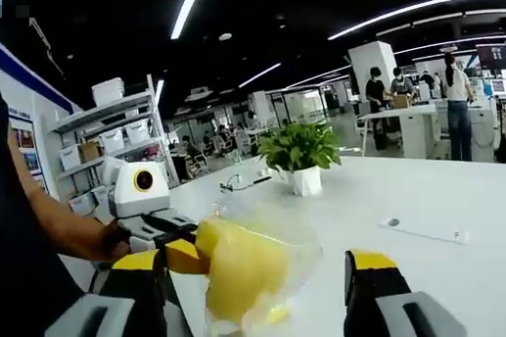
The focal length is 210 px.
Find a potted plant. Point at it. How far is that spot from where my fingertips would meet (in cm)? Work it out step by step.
Where the fingertips would meet: pixel (271, 247), depth ≈ 12.8 cm
Potted plant: pixel (299, 149), depth ≈ 81.8 cm
Forward = object depth − fingertip depth = 81.8 − 12.8 = 69.0 cm
Right of the fingertips ≈ 17.1 cm
Down from the fingertips ≈ -11.3 cm
Straight-line distance = √(forward² + right² + down²) = √(69.0² + 17.1² + (-11.3)²) = 72.0 cm
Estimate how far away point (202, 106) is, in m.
5.662
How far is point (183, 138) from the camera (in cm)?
547.0
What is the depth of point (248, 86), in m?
5.906
